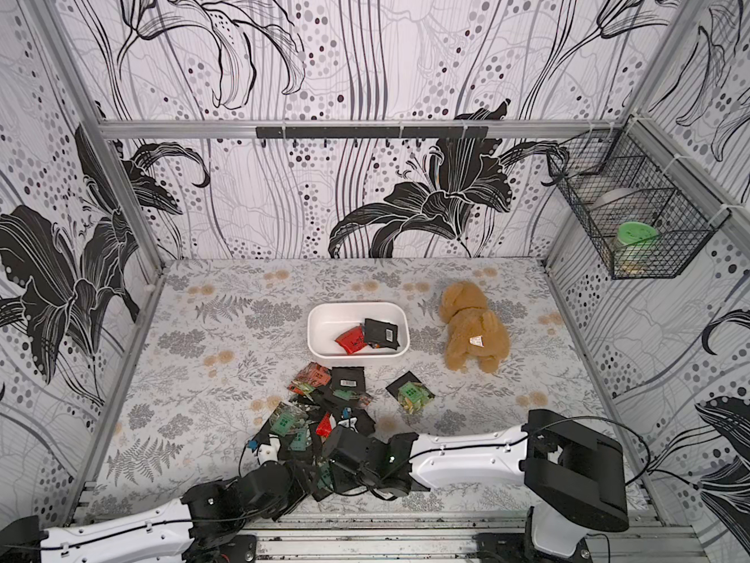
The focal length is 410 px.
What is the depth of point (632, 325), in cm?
94.8
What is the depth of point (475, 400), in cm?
95.1
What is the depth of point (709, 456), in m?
0.74
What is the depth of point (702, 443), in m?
0.76
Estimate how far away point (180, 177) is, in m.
1.05
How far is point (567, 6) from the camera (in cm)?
78.1
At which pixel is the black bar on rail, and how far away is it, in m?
(452, 133), 0.921 m
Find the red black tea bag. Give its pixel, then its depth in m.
(313, 376), 0.968 m
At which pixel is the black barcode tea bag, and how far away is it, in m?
(348, 383), 0.951 m
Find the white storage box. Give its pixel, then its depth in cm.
(325, 321), 107.3 cm
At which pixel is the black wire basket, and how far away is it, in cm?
(646, 216), 91.3 cm
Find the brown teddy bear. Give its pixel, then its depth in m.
(472, 330), 0.917 m
